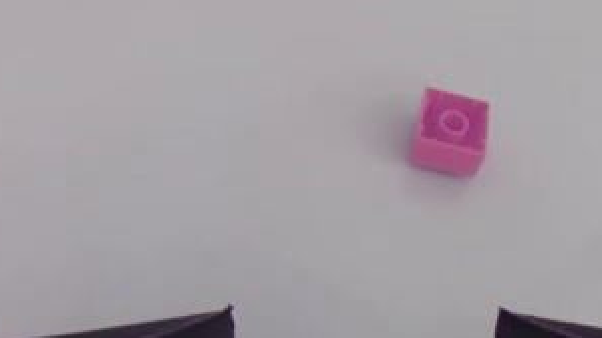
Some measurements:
Query: Which is nearest the camera out of point (443, 288) and point (107, 31)?
Result: Point (443, 288).
